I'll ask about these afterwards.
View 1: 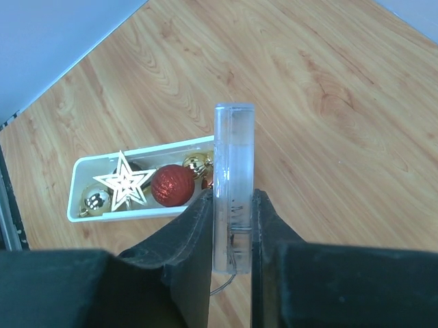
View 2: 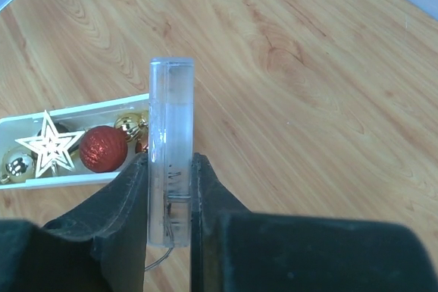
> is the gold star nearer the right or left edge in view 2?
left
